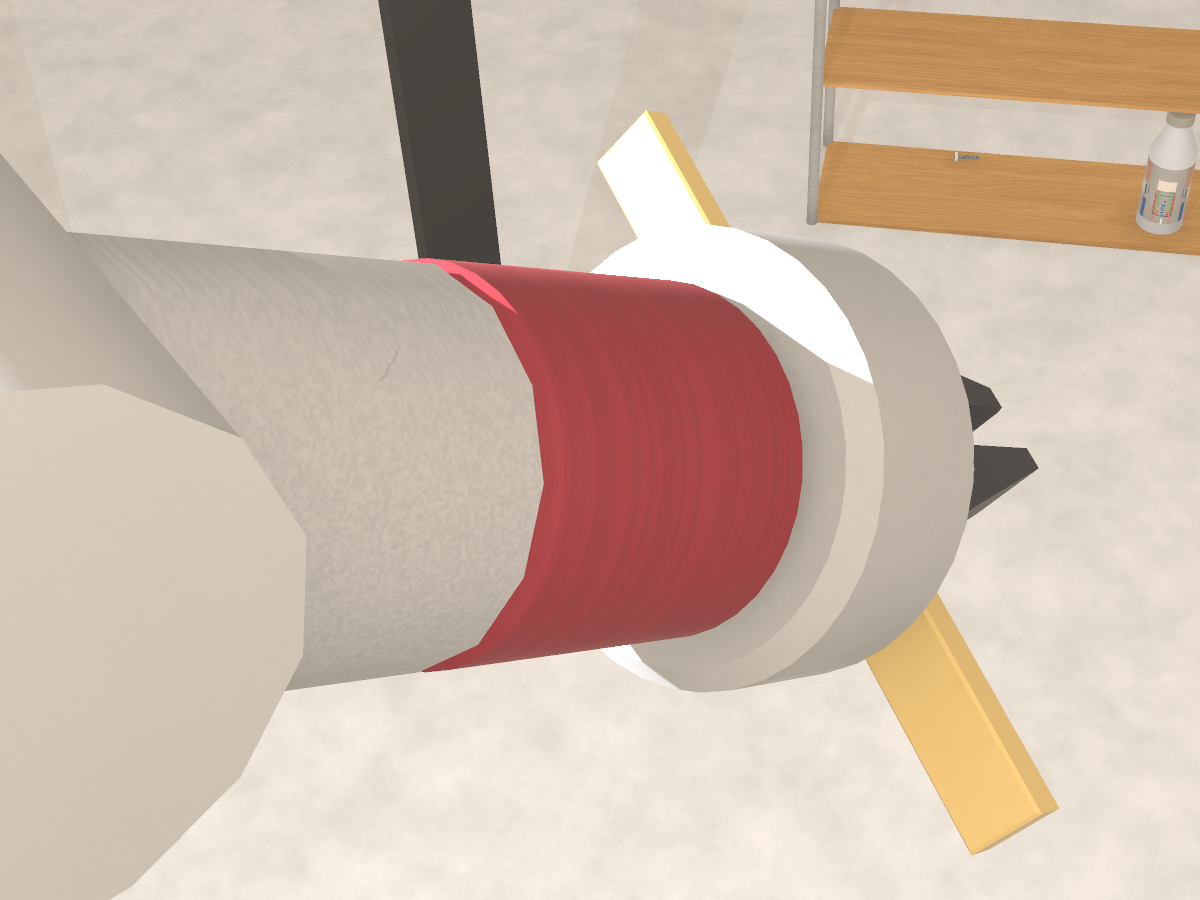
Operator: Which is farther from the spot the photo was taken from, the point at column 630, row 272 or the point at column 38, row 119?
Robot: The point at column 38, row 119
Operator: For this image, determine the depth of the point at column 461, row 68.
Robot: 1.24m
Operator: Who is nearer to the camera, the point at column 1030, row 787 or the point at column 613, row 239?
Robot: The point at column 1030, row 787
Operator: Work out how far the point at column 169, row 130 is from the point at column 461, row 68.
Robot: 1.16m
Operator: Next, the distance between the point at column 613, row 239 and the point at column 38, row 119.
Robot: 0.81m
